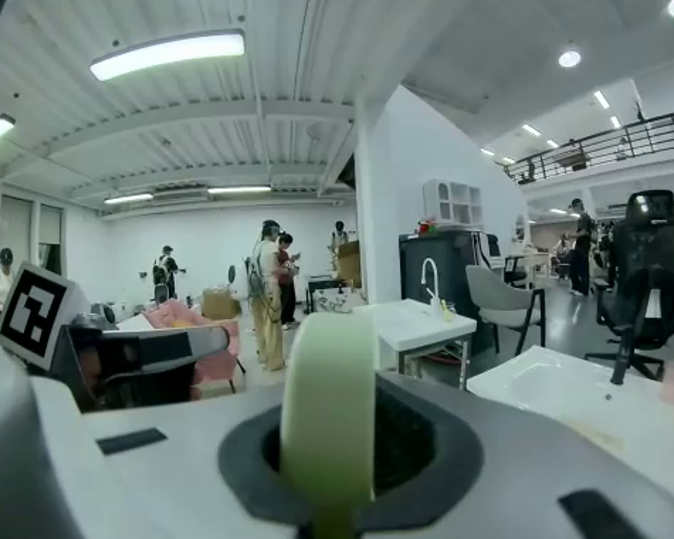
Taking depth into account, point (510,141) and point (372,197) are 761.4 cm apart.
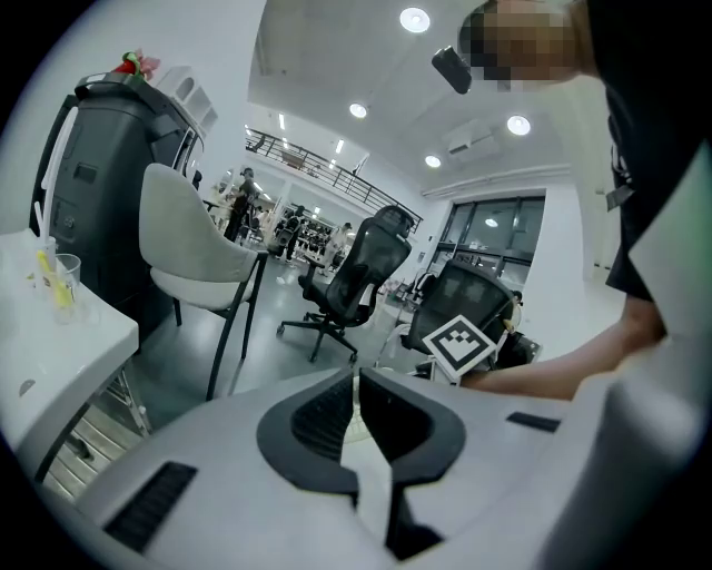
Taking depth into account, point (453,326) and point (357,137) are 699.1 cm apart.
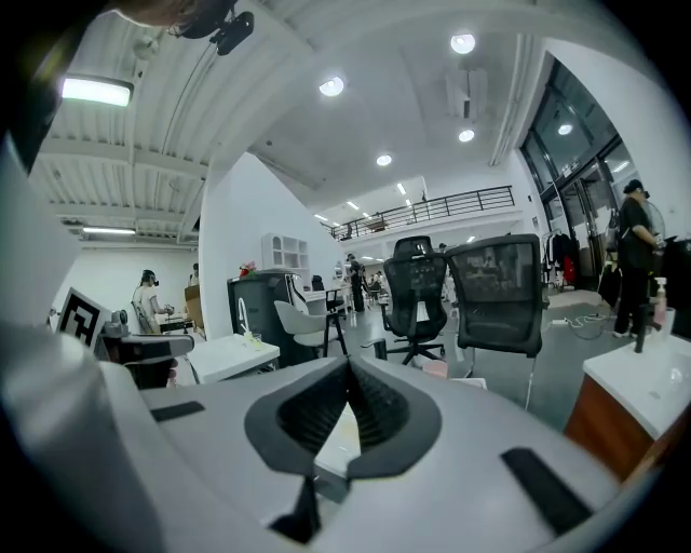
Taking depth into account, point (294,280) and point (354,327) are 175.2 cm apart.
